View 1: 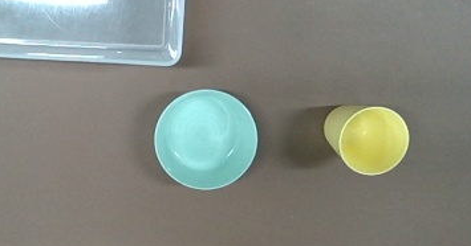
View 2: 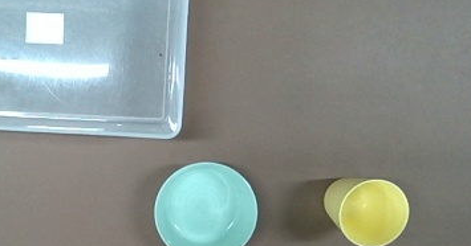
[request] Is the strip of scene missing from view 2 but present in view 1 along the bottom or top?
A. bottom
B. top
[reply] A. bottom
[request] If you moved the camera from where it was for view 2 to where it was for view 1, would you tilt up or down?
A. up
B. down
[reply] B. down
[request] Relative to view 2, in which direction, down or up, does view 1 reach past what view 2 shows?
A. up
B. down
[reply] B. down
